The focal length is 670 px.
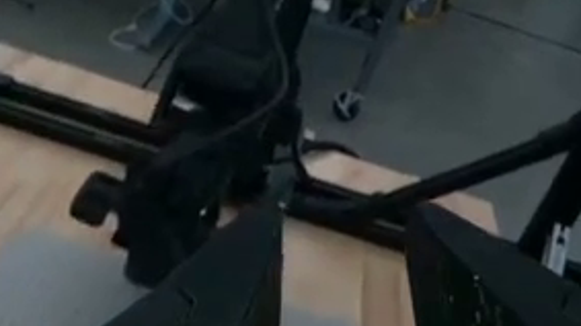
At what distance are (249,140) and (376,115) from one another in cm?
265.0

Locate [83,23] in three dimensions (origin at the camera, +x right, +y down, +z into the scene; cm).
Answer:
(-96.3, -64.9, 304.8)

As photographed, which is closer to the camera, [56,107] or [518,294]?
[518,294]

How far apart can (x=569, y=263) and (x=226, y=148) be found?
0.571 m

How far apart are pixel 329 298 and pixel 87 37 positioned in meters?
2.517

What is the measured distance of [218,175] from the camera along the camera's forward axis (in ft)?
1.650

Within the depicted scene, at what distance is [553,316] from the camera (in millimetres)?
68

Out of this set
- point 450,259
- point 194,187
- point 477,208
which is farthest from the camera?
point 477,208

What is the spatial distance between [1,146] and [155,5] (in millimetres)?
2822

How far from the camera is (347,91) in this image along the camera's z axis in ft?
10.429

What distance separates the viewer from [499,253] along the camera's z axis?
8.6cm

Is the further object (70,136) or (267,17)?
(70,136)

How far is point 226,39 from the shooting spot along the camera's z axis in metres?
0.504

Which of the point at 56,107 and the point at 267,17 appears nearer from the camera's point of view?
the point at 267,17

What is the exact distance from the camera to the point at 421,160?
9.473 feet

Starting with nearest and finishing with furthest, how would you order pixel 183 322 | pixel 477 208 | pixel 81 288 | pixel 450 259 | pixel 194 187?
pixel 183 322 < pixel 450 259 < pixel 194 187 < pixel 81 288 < pixel 477 208

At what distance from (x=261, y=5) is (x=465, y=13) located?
4.782 m

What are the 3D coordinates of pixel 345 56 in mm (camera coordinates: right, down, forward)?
(296, -575, 3542)

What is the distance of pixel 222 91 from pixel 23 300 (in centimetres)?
28.1

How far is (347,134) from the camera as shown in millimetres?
2885

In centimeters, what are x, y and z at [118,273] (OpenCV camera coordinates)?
(-17.1, 10.9, 66.8)

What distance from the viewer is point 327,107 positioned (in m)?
3.020

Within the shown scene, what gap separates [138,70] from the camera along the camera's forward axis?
112.28 inches
